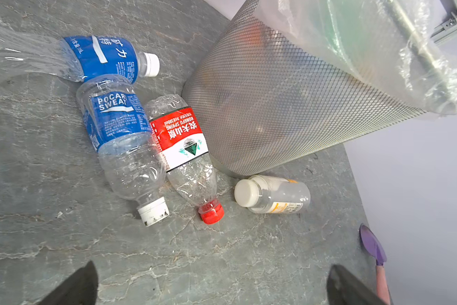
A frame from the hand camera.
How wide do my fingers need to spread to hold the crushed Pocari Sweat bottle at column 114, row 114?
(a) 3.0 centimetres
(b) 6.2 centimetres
b
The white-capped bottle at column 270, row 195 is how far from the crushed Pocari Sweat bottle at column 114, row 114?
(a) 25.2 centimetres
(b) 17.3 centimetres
a
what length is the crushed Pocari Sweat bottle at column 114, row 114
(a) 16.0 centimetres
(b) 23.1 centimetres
a
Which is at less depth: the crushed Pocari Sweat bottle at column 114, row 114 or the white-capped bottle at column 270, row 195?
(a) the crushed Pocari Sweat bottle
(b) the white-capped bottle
a
